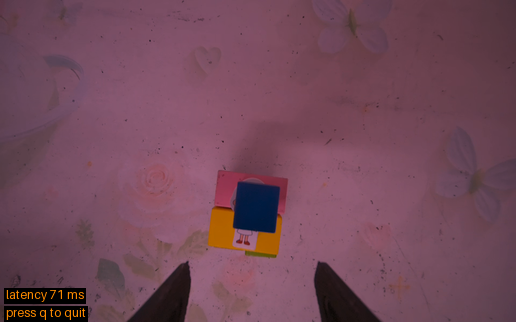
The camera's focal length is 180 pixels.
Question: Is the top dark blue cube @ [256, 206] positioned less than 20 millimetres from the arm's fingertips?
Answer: nope

